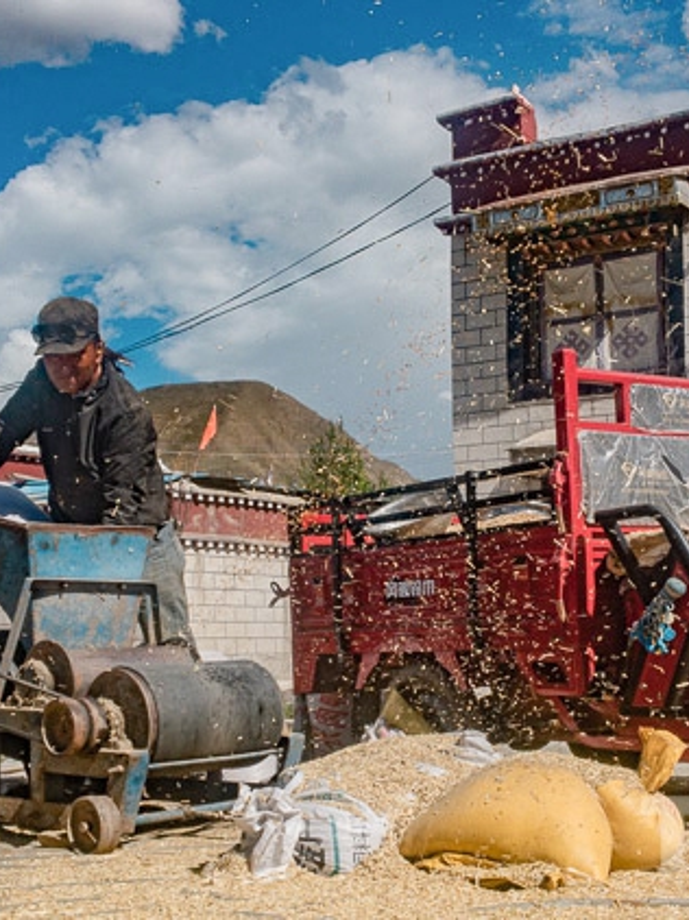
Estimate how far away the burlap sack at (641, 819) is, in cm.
476.6
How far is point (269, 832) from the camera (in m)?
4.836
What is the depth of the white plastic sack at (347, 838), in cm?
482.8
